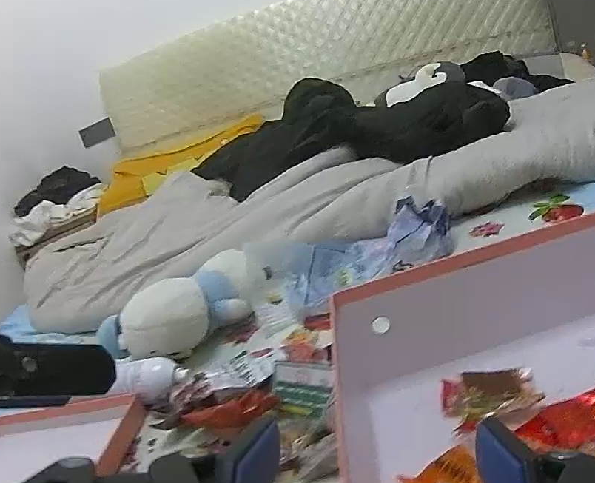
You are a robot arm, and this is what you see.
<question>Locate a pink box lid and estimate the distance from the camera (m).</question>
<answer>(124, 425), 0.62 metres</answer>
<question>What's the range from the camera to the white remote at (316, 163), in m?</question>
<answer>I can't answer that: there isn't a white remote in the photo.</answer>
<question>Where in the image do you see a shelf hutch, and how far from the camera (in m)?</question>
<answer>I don't see a shelf hutch.</answer>
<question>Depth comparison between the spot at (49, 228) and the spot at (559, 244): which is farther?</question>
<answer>The spot at (49, 228) sits farther back.</answer>
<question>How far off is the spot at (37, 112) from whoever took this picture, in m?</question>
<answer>Roughly 2.33 metres.</answer>
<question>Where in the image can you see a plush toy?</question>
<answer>(175, 320)</answer>
